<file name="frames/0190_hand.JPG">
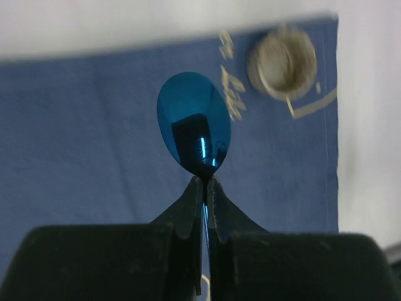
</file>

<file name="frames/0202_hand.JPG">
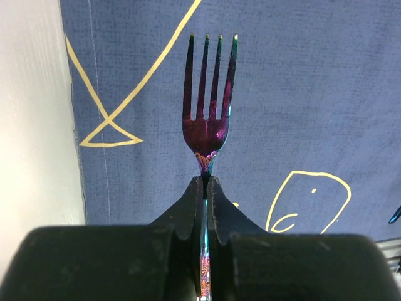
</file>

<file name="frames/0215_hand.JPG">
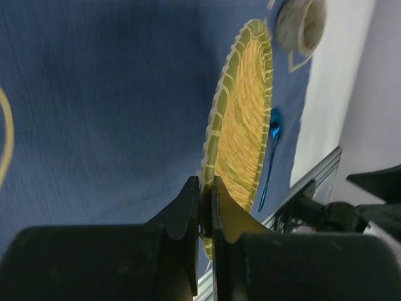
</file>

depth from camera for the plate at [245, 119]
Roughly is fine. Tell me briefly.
Approximately 201 millimetres.
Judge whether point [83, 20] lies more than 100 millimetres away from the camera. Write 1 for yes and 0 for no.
1
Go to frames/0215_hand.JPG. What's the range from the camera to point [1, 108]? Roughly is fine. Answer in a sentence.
I'd say 149 millimetres.
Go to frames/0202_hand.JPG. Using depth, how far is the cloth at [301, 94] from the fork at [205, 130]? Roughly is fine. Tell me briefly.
Straight line: 149 millimetres.
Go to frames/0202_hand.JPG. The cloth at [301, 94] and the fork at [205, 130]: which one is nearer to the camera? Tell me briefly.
The fork, by the look of it.
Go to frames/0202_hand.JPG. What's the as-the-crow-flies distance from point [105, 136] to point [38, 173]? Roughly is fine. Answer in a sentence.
They're about 67 millimetres apart.
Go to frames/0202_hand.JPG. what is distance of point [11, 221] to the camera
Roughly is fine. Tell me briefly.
About 223 millimetres.
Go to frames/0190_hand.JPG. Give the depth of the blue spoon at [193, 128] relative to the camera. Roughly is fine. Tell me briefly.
About 132 millimetres from the camera.
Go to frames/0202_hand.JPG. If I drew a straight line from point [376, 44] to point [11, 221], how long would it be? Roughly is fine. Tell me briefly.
~384 millimetres
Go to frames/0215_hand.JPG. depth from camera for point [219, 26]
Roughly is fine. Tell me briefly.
About 254 millimetres from the camera.
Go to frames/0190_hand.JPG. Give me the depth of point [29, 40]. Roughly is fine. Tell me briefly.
Around 218 millimetres.
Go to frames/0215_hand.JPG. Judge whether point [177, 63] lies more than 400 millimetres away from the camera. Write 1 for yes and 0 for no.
0
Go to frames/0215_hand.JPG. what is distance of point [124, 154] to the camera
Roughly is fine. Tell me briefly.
Approximately 223 millimetres.
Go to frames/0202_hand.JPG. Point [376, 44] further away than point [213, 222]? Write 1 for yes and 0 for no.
1
